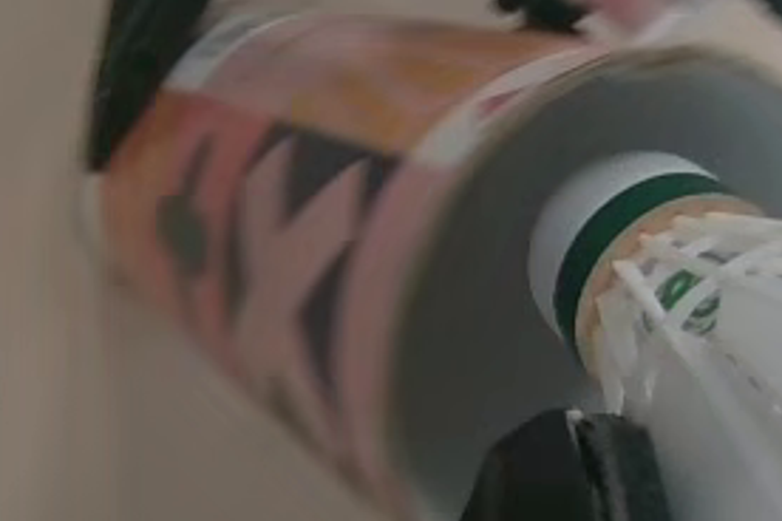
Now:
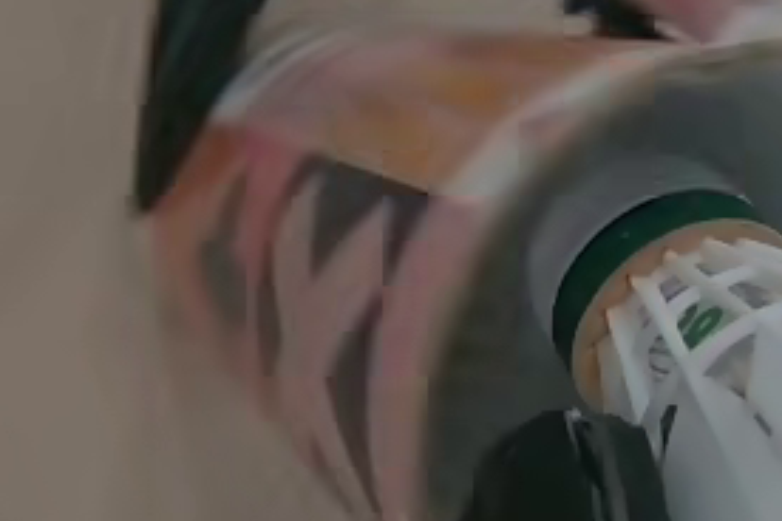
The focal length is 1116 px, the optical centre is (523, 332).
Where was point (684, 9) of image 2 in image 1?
[617, 8]
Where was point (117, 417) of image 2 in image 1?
[55, 364]
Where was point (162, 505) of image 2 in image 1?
[95, 450]
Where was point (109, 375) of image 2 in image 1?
[48, 324]
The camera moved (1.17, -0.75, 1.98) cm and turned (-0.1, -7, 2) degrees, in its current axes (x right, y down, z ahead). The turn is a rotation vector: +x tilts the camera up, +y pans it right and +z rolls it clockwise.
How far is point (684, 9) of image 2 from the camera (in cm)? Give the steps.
Same point in image 1: (617, 8)
Lens distortion: small
With the camera's turn undone = (617, 8) rotated by (0.1, 7, -2) degrees = (745, -5)
Parallax in x = 745 - 684 = 61 px
Pixels from centre = 745 - 523 = 222 px
Depth = (focal length × move right - pixels from centre × move ahead) / parallax = (1116 × 1.17 - 222 × 1.98) / 61 = (1305.72 - 439.56) / 61 = 866.16 / 61 = 14.2 cm
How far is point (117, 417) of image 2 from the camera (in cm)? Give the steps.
Same point in image 1: (55, 364)
Lens distortion: small
With the camera's turn undone = (55, 364) rotated by (0.1, 7, -2) degrees = (210, 374)
Parallax in x = 210 - 117 = 93 px
Pixels from centre = 210 - 523 = -313 px
Depth = (focal length × move right - pixels from centre × move ahead) / parallax = (1116 × 1.17 - (-313) × 1.98) / 93 = (1305.72 - (-619.74)) / 93 = 1925.46 / 93 = 20.7 cm
